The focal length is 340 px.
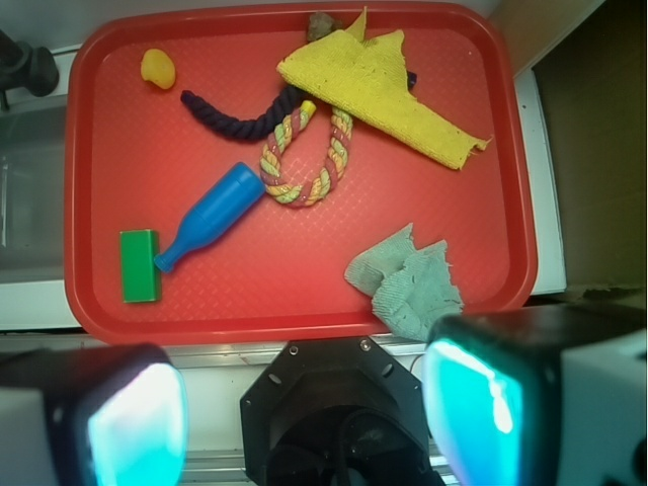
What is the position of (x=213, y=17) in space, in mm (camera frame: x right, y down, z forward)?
(-88, -213, 296)

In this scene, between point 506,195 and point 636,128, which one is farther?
point 506,195

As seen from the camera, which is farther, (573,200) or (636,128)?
(573,200)

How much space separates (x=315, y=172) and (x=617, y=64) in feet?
0.84

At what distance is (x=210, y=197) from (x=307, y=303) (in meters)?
0.12

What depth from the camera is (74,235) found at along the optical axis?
27.5cm

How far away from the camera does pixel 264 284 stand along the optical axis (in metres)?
0.29

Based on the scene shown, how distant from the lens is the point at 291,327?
0.912 ft

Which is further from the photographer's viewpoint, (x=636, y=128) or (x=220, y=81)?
(x=220, y=81)

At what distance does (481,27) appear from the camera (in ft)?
1.00

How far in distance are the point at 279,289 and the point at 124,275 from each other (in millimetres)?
133

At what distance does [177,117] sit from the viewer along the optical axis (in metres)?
0.30

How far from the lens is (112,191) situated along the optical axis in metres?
0.29

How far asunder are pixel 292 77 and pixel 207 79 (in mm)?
87

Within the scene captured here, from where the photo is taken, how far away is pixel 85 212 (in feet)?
0.94

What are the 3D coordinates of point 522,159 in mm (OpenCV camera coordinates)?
(198, -82, 297)

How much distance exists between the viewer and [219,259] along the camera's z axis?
0.29m

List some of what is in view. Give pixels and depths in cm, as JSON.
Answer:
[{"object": "duck", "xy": [157, 69], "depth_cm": 28.5}]
